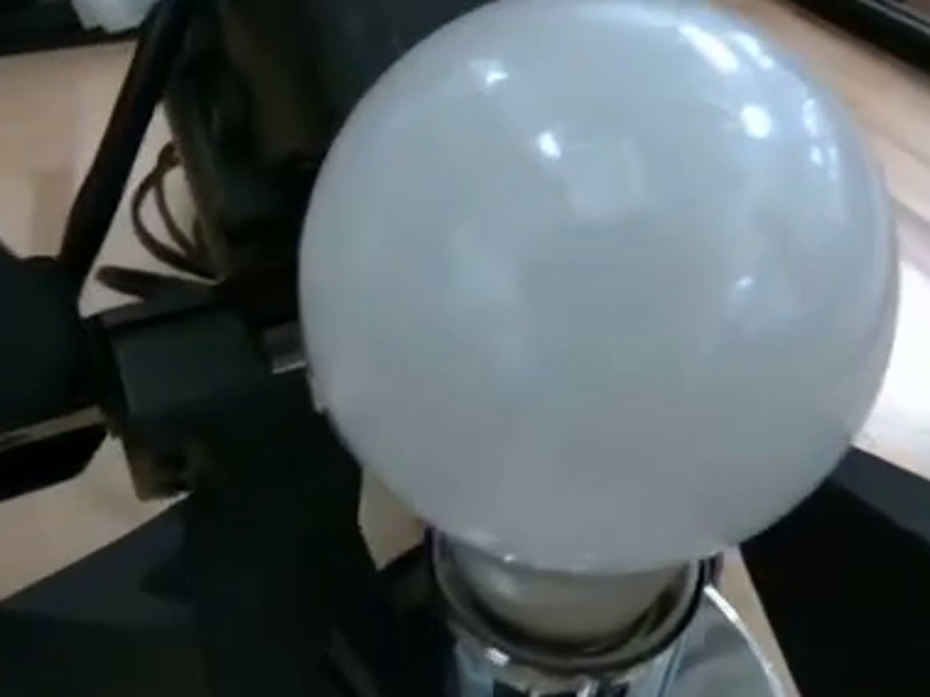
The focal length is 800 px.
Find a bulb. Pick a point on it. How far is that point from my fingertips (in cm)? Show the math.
Where the fingertips would meet: at (559, 434), depth ≈ 10.9 cm
Bulb: at (599, 251), depth ≈ 6.0 cm
Ahead = object depth - fingertip depth = 6.0 - 10.9 = -4.9 cm
Right of the fingertips ≈ -0.2 cm
Down from the fingertips ≈ -2.2 cm
Distance = √(ahead² + right² + down²) = √((-4.9)² + (-0.2)² + (-2.2)²) = 5.4 cm
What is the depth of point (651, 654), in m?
0.09
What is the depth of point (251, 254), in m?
0.14
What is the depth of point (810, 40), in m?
0.46
